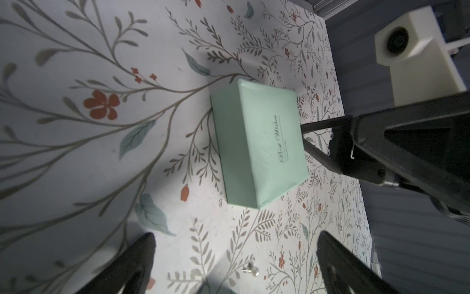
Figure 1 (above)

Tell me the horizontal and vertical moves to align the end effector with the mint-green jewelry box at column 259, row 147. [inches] Right 0.7 in, then up 1.2 in.
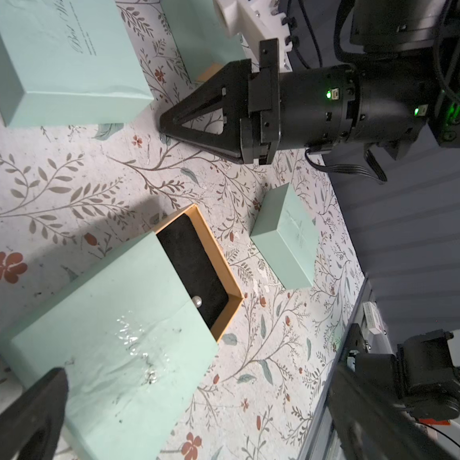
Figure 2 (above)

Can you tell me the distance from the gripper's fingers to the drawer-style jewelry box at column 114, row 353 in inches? ~2.2 in.
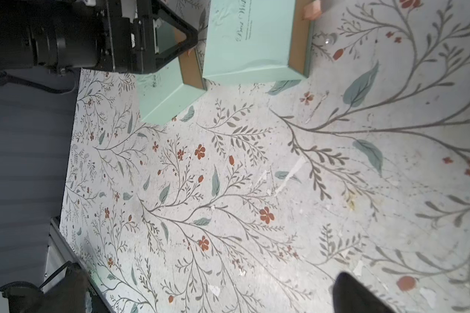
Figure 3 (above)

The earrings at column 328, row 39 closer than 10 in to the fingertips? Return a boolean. True
